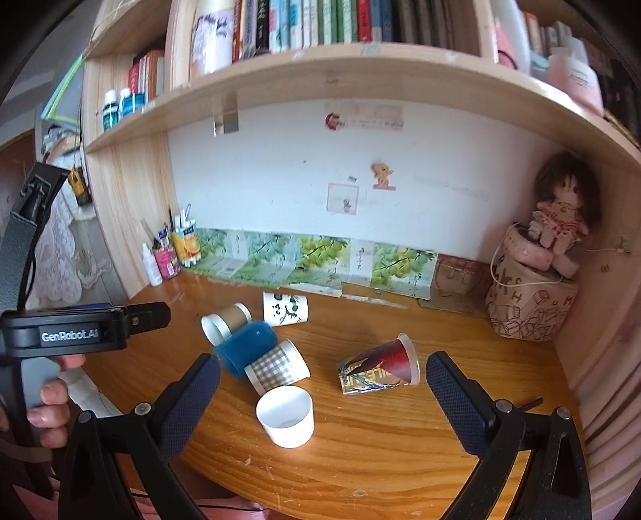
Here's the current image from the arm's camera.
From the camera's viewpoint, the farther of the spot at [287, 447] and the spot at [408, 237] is the spot at [408, 237].
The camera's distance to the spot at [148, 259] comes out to twenty-three inches.
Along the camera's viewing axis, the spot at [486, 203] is seventeen inches out.
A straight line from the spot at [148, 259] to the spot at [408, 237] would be twenty-eight inches long.
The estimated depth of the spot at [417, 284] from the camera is twenty-four inches.
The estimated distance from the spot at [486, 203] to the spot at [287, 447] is twenty-three inches.
